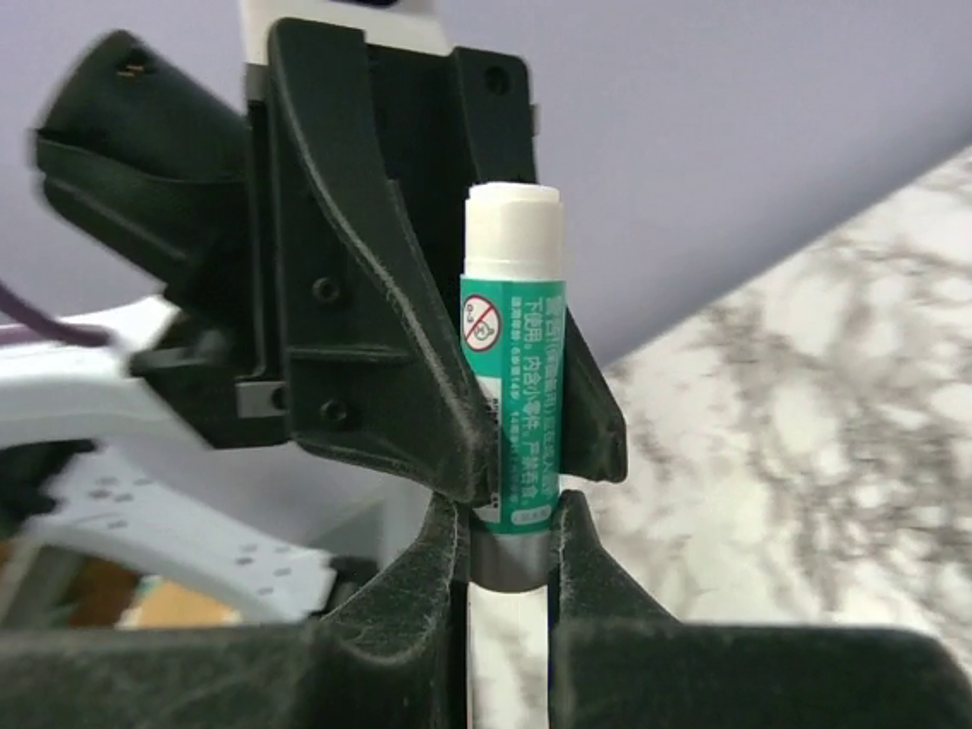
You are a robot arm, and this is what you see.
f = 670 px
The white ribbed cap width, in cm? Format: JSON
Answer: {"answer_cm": 1.7}
